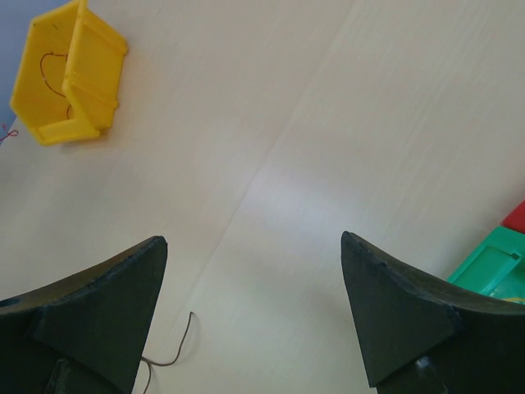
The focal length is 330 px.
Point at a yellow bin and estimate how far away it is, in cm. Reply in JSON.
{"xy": [66, 85], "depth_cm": 38.3}
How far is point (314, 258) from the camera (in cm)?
28.9
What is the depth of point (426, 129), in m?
0.274
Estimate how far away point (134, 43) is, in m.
0.485
